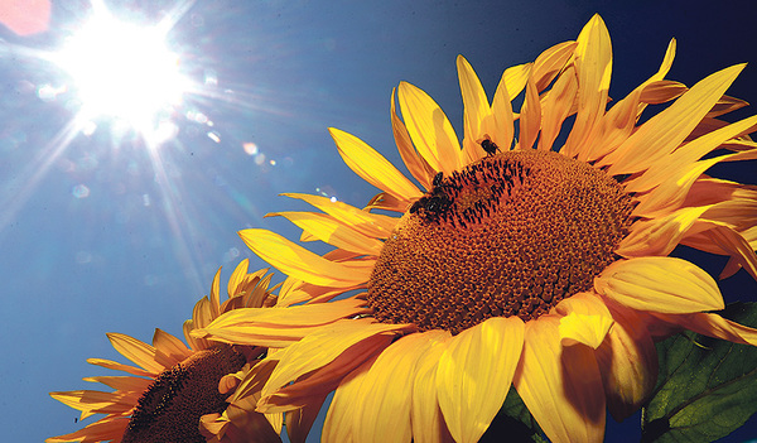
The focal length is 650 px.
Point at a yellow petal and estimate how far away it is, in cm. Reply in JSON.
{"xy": [279, 322], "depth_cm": 29.8}
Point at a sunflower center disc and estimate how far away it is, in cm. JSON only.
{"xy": [498, 241], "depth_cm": 29.3}
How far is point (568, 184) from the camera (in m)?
0.315
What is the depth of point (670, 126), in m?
0.294
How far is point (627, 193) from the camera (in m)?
0.315
